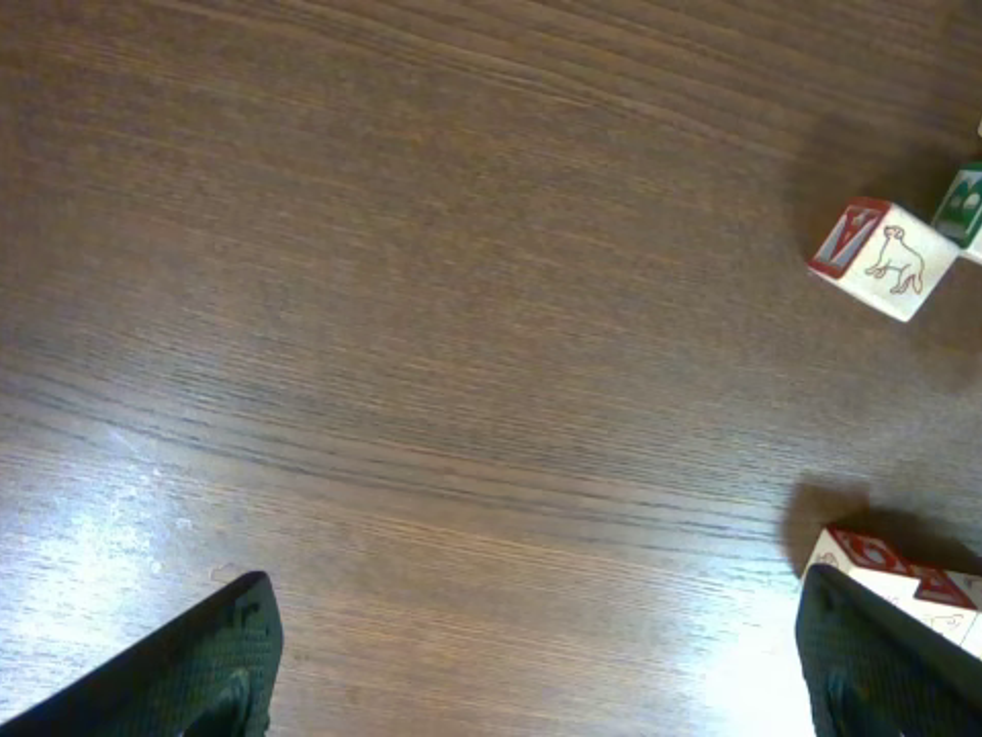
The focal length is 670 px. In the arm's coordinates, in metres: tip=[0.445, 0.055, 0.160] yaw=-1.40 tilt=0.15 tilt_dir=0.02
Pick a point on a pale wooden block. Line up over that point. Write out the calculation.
Pale wooden block: pixel (884, 256)
Where the gripper would land: (534, 324)
Error right in the picture: about 0.116 m
Error up in the picture: about 0.031 m
Picture right, in the arm's axes = (cos(yaw), sin(yaw)) = (cos(-1.40), sin(-1.40)) = (0.170, -0.985)
Picture up, in the arm's axes = (-sin(yaw), cos(yaw)) = (0.985, 0.170)
Move = error right * picture right + error up * picture up = 0.116 * (0.170, -0.985) + 0.031 * (0.985, 0.170) = (0.050, -0.109) m
New position = tip + move = (0.445, 0.055) + (0.050, -0.109) = (0.495, -0.054) m
Length of the move = sqrt(0.050^2 + (-0.109)^2) = 0.120 m
Lined up to begin with (within 0.02 m)? 0.120 >= 0.02, so no
